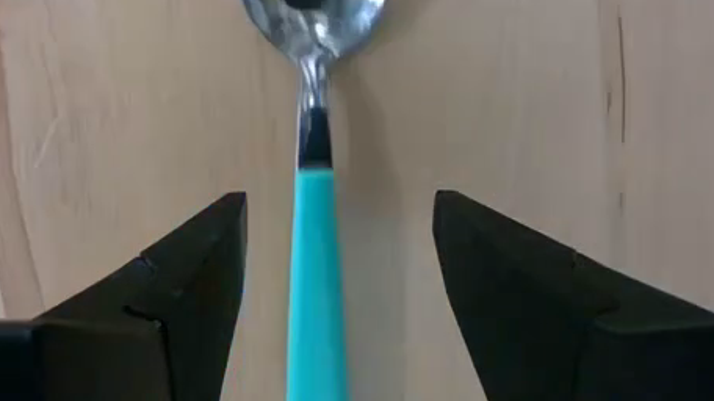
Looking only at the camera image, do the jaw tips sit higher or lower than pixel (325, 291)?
In the camera image, the jaw tips appear higher than pixel (325, 291).
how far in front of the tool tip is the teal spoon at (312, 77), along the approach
Around 3.5 centimetres to go.
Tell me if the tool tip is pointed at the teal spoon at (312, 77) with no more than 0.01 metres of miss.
no
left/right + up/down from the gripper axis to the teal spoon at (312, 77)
It's 0.7 centimetres to the left and 2.2 centimetres up in the gripper's frame.
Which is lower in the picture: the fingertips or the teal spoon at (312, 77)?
The fingertips are lower in the picture.
